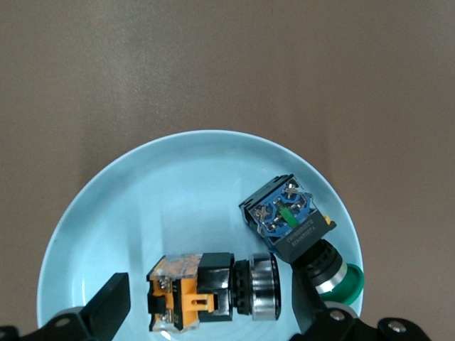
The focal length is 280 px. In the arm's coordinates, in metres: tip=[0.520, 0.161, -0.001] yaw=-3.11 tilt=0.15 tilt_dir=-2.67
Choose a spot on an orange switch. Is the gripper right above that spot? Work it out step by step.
Orange switch: pixel (212, 289)
Spot straight below the gripper: (212, 277)
Error right in the picture: about -0.002 m
Error up in the picture: about 0.008 m, ignoring height (the point only appears below the landing spot because of the viewpoint)
Picture right, in the arm's axes = (cos(yaw), sin(yaw)) = (cos(-3.11), sin(-3.11)) = (-1.000, -0.032)
Picture up, in the arm's axes = (-sin(yaw), cos(yaw)) = (0.032, -1.000)
Move = error right * picture right + error up * picture up = -0.002 * (-1.000, -0.032) + 0.008 * (0.032, -1.000) = (0.002, -0.008) m
Goal = tip + move = (0.520, 0.161) + (0.002, -0.008) = (0.522, 0.153) m
Distance to move = sqrt(0.002^2 + (-0.008)^2) = 0.008 m
Lined up (within 0.02 m)? 0.008 < 0.02, so yes
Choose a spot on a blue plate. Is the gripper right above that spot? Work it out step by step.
Blue plate: pixel (127, 213)
Spot straight below the gripper: (212, 277)
Error right in the picture: about -0.049 m
Error up in the picture: about 0.040 m
Picture right, in the arm's axes = (cos(yaw), sin(yaw)) = (cos(-3.11), sin(-3.11)) = (-1.000, -0.032)
Picture up, in the arm's axes = (-sin(yaw), cos(yaw)) = (0.032, -1.000)
Move = error right * picture right + error up * picture up = -0.049 * (-1.000, -0.032) + 0.040 * (0.032, -1.000) = (0.050, -0.038) m
Goal = tip + move = (0.520, 0.161) + (0.050, -0.038) = (0.570, 0.123) m
Distance to move = sqrt(0.050^2 + (-0.038)^2) = 0.063 m
Lined up (within 0.02 m)? 0.063 >= 0.02, so no
